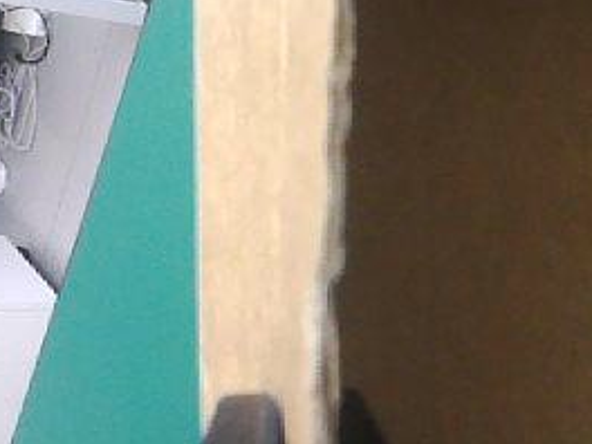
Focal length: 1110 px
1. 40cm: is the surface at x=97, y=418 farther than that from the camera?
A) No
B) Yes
B)
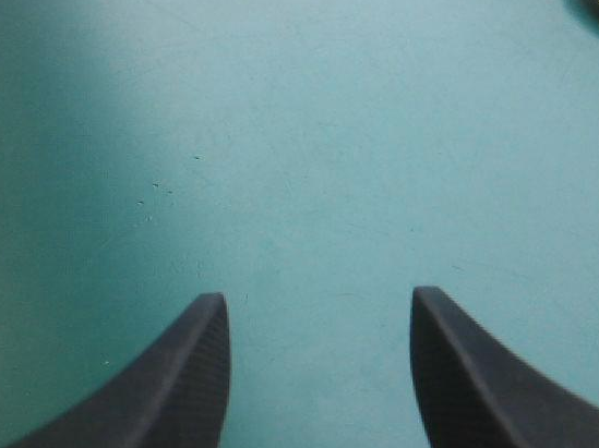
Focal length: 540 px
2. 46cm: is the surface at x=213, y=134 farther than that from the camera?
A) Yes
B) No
B)
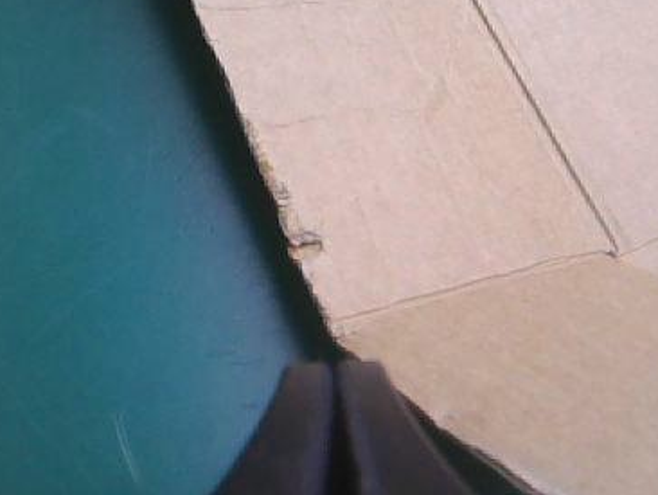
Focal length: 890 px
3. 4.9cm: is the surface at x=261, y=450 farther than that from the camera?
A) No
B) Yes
B)
